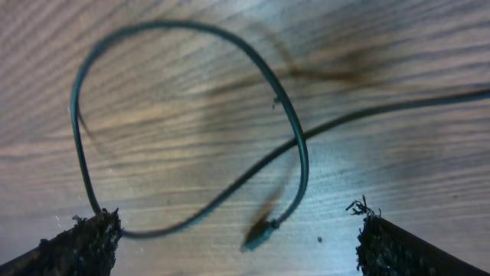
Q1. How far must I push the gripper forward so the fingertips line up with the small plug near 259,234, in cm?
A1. 7 cm

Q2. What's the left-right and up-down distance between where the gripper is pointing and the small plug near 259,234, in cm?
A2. right 1 cm / down 8 cm

